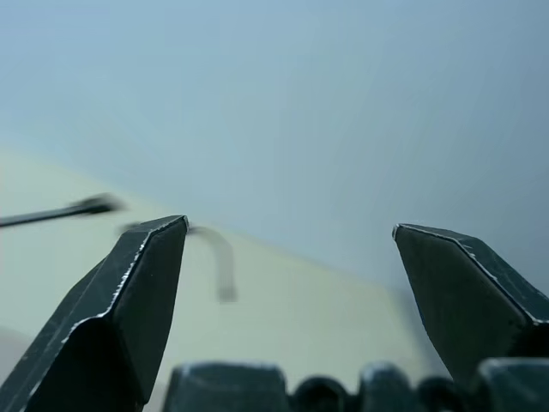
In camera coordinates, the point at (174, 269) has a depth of 9.0 cm.
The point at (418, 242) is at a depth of 9.2 cm.
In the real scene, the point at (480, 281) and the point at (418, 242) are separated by 2.6 cm, point to point.
